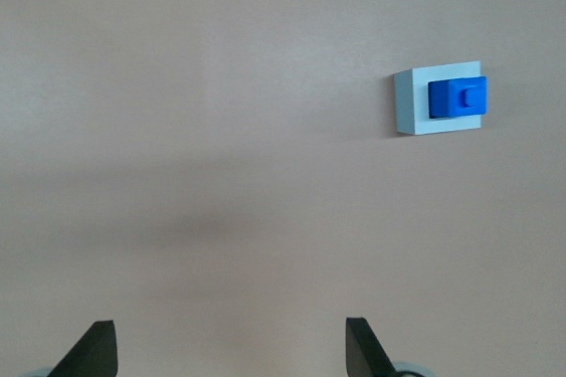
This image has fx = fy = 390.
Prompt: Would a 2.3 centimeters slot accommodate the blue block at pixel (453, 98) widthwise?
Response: No

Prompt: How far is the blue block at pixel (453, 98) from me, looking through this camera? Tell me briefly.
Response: The blue block at pixel (453, 98) is at a depth of 47.9 centimeters.

